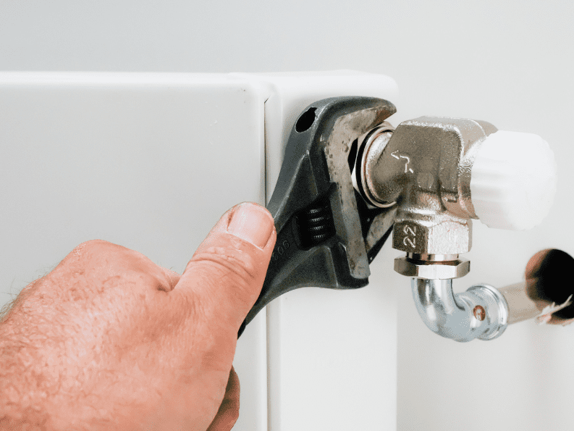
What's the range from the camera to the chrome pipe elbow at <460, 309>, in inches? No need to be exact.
11 inches.

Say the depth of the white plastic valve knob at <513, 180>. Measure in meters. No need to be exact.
0.22 meters.

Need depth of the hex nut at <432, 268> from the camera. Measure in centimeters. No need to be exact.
25 centimeters.

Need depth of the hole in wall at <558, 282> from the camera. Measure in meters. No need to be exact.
0.32 meters.

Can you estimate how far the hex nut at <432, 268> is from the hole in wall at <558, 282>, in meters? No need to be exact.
0.09 meters.

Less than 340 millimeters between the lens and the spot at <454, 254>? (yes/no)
Yes.

